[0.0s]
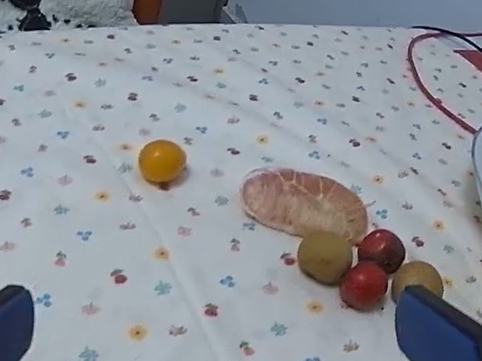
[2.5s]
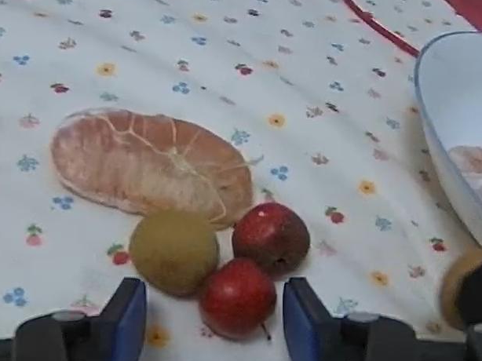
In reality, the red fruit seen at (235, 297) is 24 mm wide.
